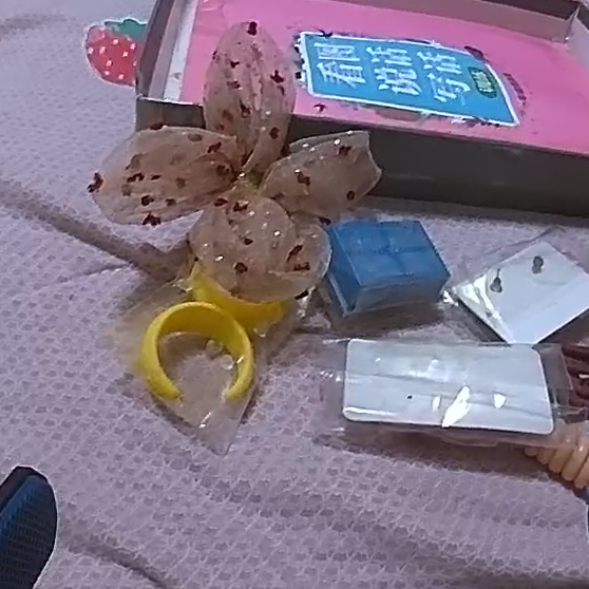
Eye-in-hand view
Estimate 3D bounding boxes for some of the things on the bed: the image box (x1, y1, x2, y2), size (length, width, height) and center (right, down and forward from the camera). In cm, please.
1. clear plastic packet: [324, 338, 576, 445]; [8.2, 3.8, 1.8]; [5.3, 3.4, 21.5] cm
2. clear plastic packet: [108, 269, 307, 454]; [5.9, 5.8, 1.7]; [-3.4, 1.3, 21.7] cm

